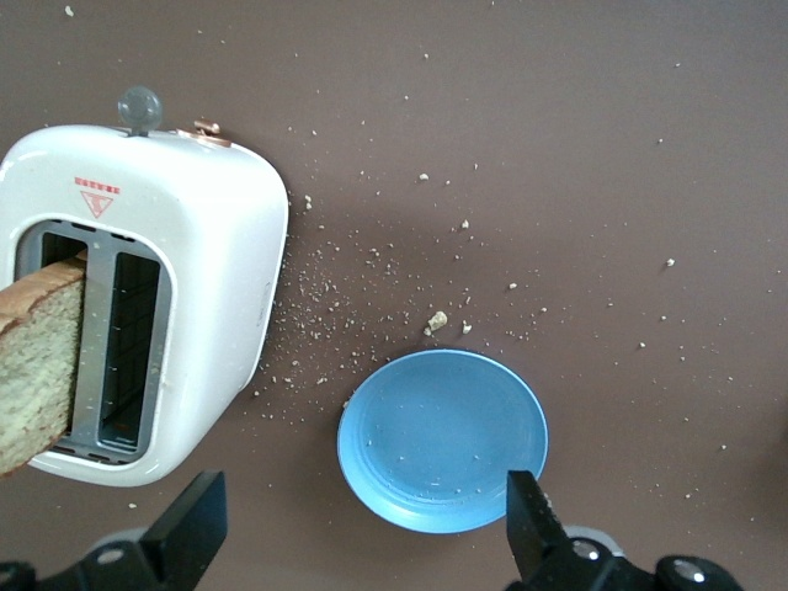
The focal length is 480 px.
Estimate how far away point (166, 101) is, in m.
0.386
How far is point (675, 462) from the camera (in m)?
0.474
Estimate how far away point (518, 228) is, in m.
0.412
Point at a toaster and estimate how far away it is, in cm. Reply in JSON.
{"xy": [196, 283], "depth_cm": 26.6}
